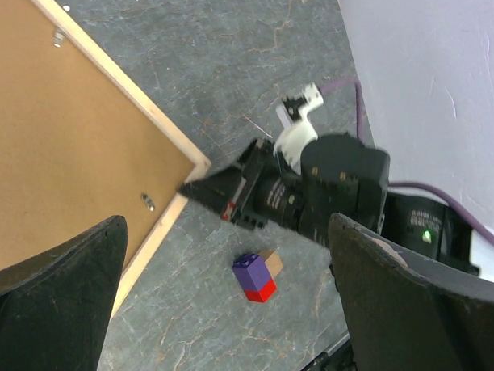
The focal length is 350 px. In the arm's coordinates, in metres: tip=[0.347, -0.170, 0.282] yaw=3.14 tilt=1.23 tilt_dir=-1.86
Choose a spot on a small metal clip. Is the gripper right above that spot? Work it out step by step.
Small metal clip: pixel (145, 197)
Where the gripper would land: (64, 249)
Gap right in the picture: about 0.083 m
Gap up in the picture: about 0.062 m
Picture right, in the arm's axes = (cos(yaw), sin(yaw)) = (cos(3.14), sin(3.14)) = (-1.000, 0.002)
Picture up, in the arm's axes = (-sin(yaw), cos(yaw)) = (-0.002, -1.000)
Move = gap right * picture right + gap up * picture up = 0.083 * (-1.000, 0.002) + 0.062 * (-0.002, -1.000) = (-0.083, -0.062) m
Target = tip + move = (0.347, -0.170) + (-0.083, -0.062) = (0.264, -0.232) m
Length of the move = sqrt((-0.083)^2 + (-0.062)^2) = 0.104 m
Lined up (within 0.02 m)? 0.104 >= 0.02, so no
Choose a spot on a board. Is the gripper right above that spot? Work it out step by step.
Board: pixel (31, 142)
Where the gripper would land: (64, 249)
Gap right in the picture: about -0.043 m
Gap up in the picture: about 0.102 m
Picture right, in the arm's axes = (cos(yaw), sin(yaw)) = (cos(3.14), sin(3.14)) = (-1.000, 0.002)
Picture up, in the arm's axes = (-sin(yaw), cos(yaw)) = (-0.002, -1.000)
Move = gap right * picture right + gap up * picture up = -0.043 * (-1.000, 0.002) + 0.102 * (-0.002, -1.000) = (0.043, -0.102) m
Target = tip + move = (0.347, -0.170) + (0.043, -0.102) = (0.390, -0.272) m
Length of the move = sqrt(0.043^2 + (-0.102)^2) = 0.111 m
Lined up (within 0.02 m)? 0.111 >= 0.02, so no
